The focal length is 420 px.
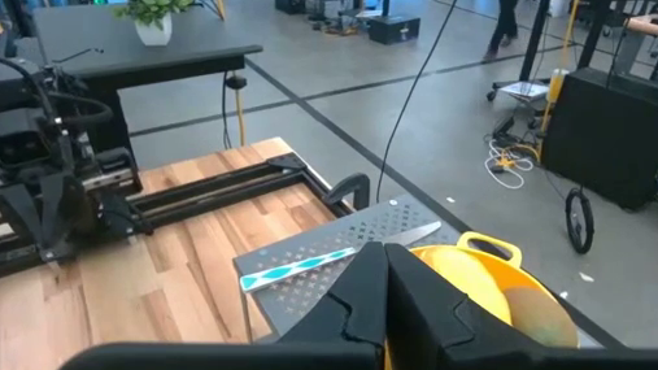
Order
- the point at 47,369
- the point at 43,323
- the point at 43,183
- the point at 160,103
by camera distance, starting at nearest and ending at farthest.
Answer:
1. the point at 43,183
2. the point at 47,369
3. the point at 43,323
4. the point at 160,103

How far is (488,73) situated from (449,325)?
13.940ft

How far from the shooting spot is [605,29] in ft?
10.266

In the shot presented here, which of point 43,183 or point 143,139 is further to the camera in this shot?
point 143,139

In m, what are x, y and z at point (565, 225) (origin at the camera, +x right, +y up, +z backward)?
(1.214, -0.207, -2.086)

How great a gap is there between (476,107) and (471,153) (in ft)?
2.491

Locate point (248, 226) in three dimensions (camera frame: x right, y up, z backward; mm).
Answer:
(-133, -70, -711)

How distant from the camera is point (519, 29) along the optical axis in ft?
16.437

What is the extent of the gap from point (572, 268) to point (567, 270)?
32mm

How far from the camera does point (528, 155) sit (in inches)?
104.28

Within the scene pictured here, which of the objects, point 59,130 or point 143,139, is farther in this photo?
point 143,139

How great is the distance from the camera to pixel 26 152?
44.1 cm

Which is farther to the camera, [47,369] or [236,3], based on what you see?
[236,3]

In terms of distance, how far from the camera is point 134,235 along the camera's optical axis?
0.686 metres

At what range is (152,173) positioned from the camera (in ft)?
2.745

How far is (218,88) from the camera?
11.319 ft

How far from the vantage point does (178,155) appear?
257.9 cm

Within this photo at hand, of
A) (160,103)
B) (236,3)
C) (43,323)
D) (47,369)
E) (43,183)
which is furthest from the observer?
(236,3)

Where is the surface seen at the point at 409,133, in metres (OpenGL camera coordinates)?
(0.563, 0.360, -2.902)

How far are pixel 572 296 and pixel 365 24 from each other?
4.087 metres

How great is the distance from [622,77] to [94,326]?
2677mm

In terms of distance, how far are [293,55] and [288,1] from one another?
65.72 inches

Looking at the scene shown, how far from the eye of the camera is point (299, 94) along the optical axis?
3.423 meters
